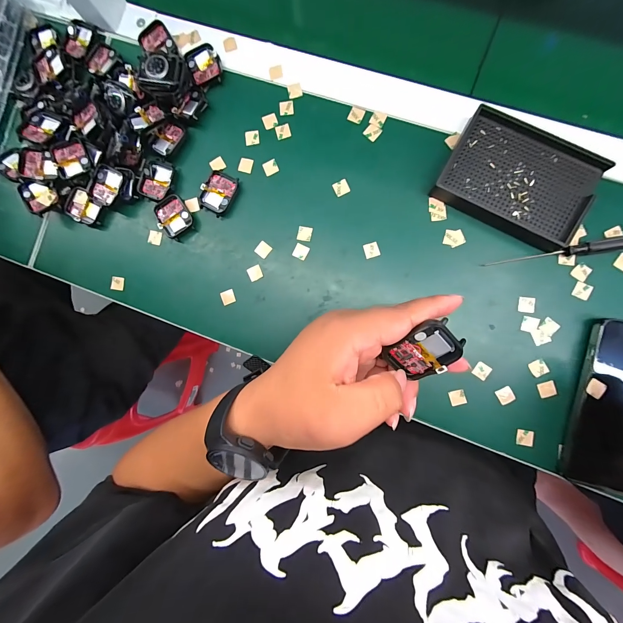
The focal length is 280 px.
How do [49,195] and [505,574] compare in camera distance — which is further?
[49,195]

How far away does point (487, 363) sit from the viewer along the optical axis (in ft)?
0.976

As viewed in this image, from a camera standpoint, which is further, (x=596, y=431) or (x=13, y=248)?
(x=13, y=248)

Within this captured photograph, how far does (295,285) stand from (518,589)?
290 mm

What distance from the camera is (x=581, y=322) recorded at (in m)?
0.288

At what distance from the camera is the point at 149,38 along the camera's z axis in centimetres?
33.0

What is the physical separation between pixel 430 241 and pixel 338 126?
6.46 inches

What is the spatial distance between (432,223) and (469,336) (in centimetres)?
12.6

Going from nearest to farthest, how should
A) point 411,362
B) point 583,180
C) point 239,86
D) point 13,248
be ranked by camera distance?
point 411,362 → point 583,180 → point 239,86 → point 13,248

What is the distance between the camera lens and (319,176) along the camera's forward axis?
1.040 ft

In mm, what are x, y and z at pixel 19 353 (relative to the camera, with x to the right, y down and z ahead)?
(-451, 65, 438)

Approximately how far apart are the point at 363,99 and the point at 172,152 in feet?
0.733

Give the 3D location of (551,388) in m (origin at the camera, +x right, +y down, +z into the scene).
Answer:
(0.244, 0.078, 0.288)

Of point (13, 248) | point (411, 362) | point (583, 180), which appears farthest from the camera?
point (13, 248)

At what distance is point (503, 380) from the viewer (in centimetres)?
29.4

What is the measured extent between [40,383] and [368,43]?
108.2 cm

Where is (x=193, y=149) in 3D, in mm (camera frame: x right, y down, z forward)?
(-141, -193, 337)

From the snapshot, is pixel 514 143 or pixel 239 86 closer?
pixel 514 143

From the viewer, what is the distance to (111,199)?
32.7 centimetres

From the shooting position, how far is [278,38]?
723 millimetres

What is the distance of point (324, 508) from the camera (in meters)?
0.194

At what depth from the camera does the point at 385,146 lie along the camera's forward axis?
31.0 cm

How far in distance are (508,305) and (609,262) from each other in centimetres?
10.2
